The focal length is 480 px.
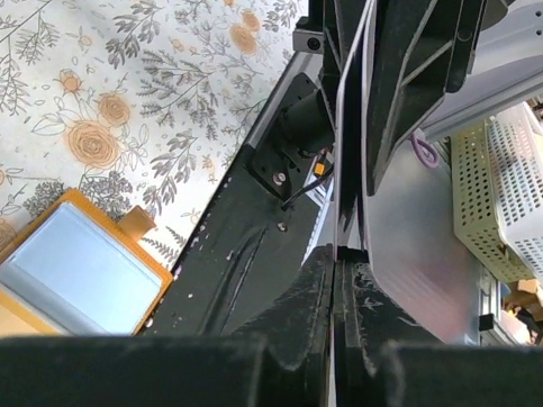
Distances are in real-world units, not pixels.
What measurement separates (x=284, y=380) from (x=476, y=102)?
0.864 metres

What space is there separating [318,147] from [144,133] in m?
0.203

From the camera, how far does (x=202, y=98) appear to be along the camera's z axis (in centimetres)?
51.2

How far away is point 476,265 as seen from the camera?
839 millimetres

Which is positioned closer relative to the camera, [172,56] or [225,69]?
[172,56]

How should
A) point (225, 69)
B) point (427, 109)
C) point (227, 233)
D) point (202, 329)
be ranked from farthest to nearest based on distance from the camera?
point (225, 69) > point (227, 233) > point (202, 329) > point (427, 109)

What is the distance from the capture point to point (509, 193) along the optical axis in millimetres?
749

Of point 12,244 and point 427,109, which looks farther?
point 12,244

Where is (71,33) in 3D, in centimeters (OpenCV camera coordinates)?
(-16.5, -14.3, 43.1)

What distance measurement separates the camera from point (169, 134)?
1.527 feet

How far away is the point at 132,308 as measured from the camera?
37.0 centimetres

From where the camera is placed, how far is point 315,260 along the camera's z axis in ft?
0.420

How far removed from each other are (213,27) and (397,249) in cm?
37.7

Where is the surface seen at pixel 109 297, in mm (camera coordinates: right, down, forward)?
(-112, 66, 362)

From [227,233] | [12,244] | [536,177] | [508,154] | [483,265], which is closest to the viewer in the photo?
[12,244]

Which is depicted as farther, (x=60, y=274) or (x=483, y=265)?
(x=483, y=265)

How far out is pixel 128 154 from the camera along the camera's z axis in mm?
428

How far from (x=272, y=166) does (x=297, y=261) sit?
106mm

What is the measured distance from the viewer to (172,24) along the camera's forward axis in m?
0.518

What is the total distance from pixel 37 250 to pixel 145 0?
0.286 m

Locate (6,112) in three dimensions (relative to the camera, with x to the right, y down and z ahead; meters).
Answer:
(-0.186, -0.065, 0.372)

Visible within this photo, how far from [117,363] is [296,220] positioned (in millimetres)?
507

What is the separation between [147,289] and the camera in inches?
15.15
